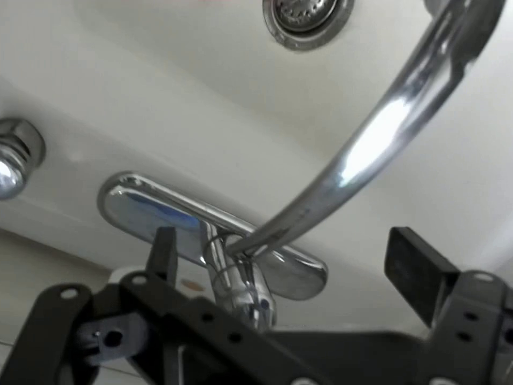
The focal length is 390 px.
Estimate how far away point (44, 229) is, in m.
0.344
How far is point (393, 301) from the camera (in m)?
0.465
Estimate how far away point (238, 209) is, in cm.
36.9
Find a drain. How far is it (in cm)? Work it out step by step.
Position in the image: (304, 22)
Endpoints: (266, 25), (344, 25)
Apparent span = 344 - 266 = 78 px
Actual span ≈ 10.0 cm
Depth = focal length * actual span / apparent span = 390 * 10.0 / 78 = 50.0 cm
